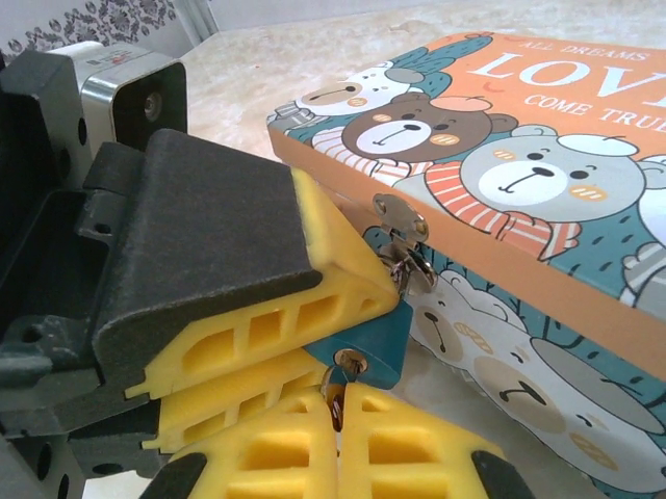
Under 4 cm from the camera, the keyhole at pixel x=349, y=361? No.
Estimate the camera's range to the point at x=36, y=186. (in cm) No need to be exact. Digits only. 8
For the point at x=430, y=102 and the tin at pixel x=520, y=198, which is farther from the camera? point at x=430, y=102
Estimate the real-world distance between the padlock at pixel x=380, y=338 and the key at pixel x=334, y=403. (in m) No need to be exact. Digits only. 0.02
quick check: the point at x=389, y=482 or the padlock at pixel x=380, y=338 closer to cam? point at x=389, y=482
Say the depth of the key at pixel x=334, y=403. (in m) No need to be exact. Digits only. 0.08
